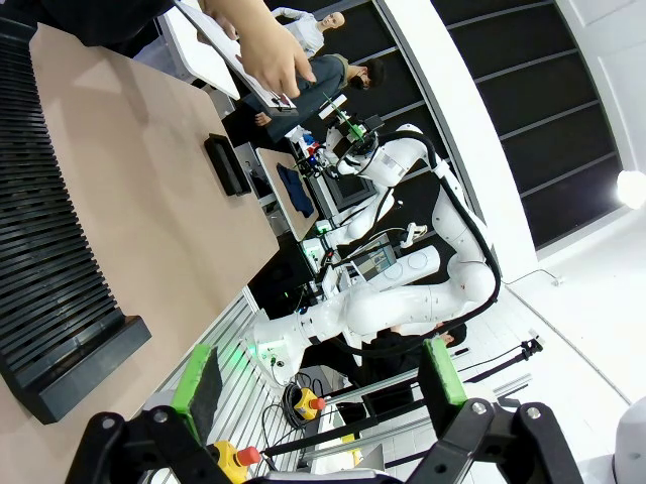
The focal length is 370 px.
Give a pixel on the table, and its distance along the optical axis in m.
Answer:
(152,182), 0.609 m

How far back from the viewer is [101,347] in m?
0.305

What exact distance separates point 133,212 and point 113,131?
0.506 ft

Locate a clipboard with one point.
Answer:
[260,92]

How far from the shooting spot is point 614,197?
176.65 inches

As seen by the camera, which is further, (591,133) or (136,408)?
(591,133)

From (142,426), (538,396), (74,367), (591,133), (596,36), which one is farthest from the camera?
(591,133)

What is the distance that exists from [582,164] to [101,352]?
599.5 cm

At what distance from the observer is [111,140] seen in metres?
0.518

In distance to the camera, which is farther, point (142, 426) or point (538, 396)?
point (538, 396)

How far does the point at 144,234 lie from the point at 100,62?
1.183ft

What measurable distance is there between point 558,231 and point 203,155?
214.58 inches

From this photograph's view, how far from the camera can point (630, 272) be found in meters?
3.187

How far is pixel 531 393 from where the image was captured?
2.663 metres

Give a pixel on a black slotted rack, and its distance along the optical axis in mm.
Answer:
(50,283), 291 mm

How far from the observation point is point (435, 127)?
4.658 meters

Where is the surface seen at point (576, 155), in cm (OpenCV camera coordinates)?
(379.0, -136.9, 441.2)

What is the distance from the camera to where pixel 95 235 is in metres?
0.414

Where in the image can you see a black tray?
(227, 164)

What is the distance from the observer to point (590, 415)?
2.019 m

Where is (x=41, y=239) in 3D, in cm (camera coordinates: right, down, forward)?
(-28.9, -0.8, 29.8)
